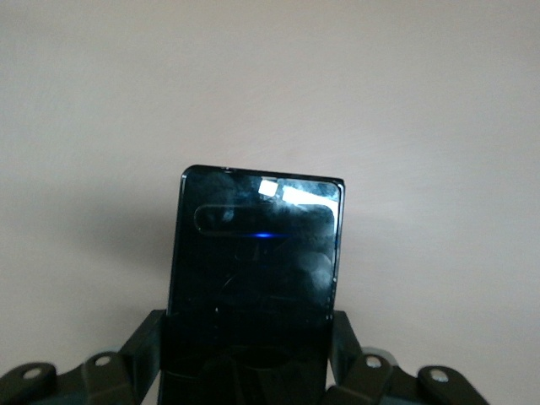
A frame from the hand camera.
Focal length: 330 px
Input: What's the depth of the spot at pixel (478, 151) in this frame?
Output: 19.8 centimetres, roughly.
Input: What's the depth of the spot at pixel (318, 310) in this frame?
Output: Its depth is about 13.8 centimetres.
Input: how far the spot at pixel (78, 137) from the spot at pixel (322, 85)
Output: ~15.2 centimetres
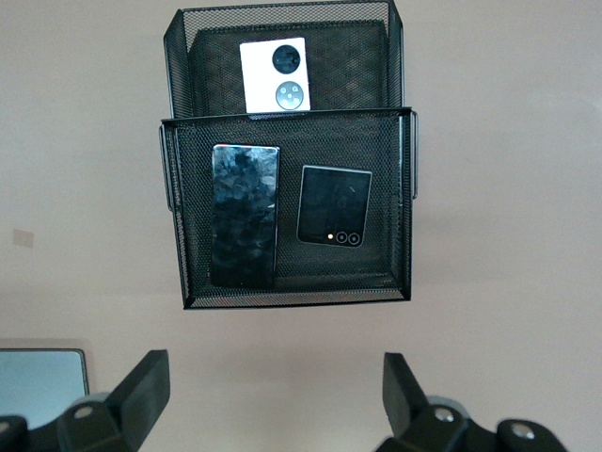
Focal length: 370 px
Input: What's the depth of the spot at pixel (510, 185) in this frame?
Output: 52.0 centimetres, roughly.
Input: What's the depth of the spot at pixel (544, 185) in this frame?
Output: Its depth is about 51.9 centimetres.
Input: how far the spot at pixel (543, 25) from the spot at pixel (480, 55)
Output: ~8.8 centimetres
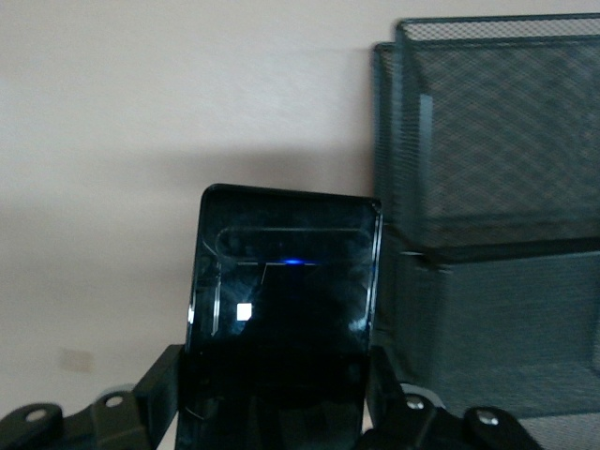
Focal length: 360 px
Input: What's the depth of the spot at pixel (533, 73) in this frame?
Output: 31.0 centimetres, roughly.
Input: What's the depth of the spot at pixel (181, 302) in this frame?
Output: Its depth is about 34.3 centimetres.
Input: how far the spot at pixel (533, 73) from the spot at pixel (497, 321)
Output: ~23.5 centimetres
